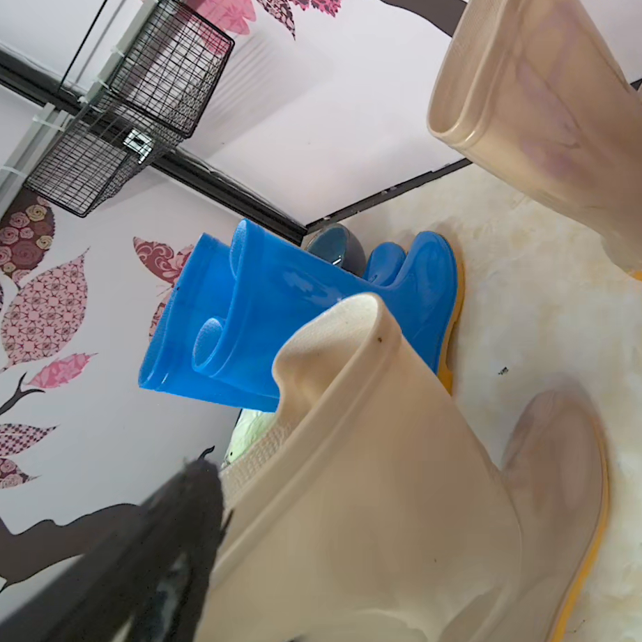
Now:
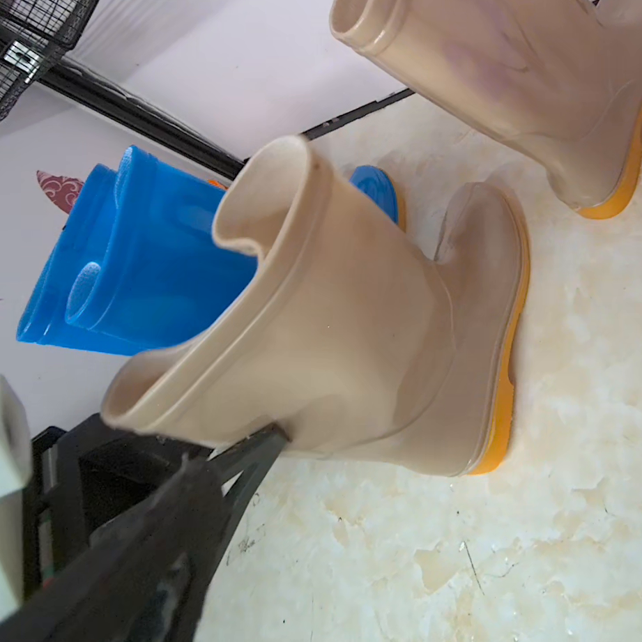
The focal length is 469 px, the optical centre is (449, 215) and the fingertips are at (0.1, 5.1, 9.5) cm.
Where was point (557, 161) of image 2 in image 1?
[612, 230]
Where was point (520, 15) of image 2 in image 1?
[575, 108]
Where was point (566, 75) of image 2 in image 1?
[618, 156]
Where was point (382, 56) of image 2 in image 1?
[470, 149]
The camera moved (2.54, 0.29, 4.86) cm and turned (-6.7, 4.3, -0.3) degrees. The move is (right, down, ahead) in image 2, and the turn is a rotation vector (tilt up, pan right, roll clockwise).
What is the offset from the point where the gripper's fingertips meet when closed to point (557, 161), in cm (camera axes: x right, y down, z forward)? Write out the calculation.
Match in image 1: (612, 230)
Lens distortion: small
Without the rotation = (612, 230) rotated by (6.7, -4.3, 0.3) degrees = (574, 176)
Shift in x = 574 - 557 = 17 px
Pixels from centre = 574 - 449 = 125 px
Depth = (focal length * move right - pixels from centre * move ahead) / shift = (469 * 2.54 - 125 * 4.86) / 17 = (1191.26 - 607.5) / 17 = 583.76 / 17 = 34.3 cm
Right of the camera ~ 7.9 cm
Down from the camera ~ -3.7 cm
Offset = (right, down, depth) - fingertips = (7.9, -3.7, 34.3) - (0.1, 5.1, 9.5) = (7.8, -8.8, 24.8) cm
If I closed now, would that point be between the fingertips? no
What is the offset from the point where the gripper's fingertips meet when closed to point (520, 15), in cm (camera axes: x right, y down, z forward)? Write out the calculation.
Match in image 1: (575, 108)
Lens distortion: small, but non-square pixels can throw off triangulation
Estimated depth ~ 28.3 cm
Right of the camera ~ 4.3 cm
Down from the camera ~ -11.2 cm
Offset = (right, down, depth) - fingertips = (4.3, -11.2, 28.3) - (0.1, 5.1, 9.5) = (4.2, -16.3, 18.8) cm
If I closed now, would that point be between the fingertips? no
